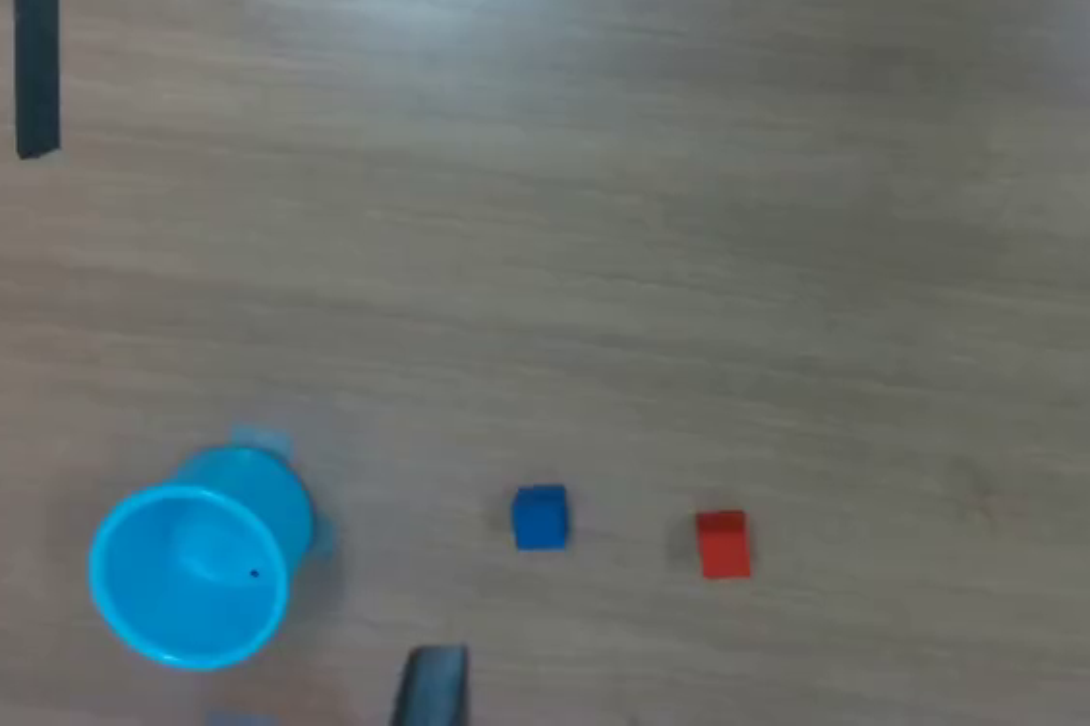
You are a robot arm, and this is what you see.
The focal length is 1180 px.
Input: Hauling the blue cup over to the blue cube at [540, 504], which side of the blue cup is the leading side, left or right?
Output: right
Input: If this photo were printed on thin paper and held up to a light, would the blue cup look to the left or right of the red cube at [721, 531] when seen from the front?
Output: left
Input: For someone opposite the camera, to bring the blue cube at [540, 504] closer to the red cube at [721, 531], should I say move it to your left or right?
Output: left
